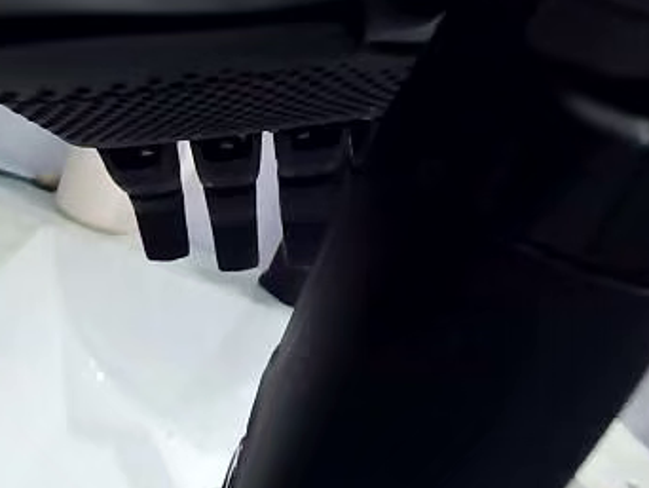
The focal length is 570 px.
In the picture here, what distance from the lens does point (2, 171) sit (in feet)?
1.725

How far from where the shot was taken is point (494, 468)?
6.0 centimetres

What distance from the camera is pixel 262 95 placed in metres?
0.081

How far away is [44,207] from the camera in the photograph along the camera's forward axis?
50.4 centimetres

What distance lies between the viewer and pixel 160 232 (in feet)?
0.520

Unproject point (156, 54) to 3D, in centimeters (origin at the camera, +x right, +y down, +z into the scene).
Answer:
(-2.0, -2.2, 6.8)

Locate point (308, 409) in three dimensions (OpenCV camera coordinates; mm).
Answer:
(-2, 18, 62)

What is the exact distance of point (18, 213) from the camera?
0.468 meters

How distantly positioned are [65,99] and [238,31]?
1.14 inches

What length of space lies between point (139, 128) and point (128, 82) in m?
0.016

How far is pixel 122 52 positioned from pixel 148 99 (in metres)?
0.013

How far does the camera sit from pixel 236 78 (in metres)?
0.075

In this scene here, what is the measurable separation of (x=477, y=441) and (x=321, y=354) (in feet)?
0.059

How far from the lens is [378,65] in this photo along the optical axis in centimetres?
7.3

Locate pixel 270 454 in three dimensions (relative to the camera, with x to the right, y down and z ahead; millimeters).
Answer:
(-6, 25, 66)

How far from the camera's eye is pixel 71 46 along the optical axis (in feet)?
0.211
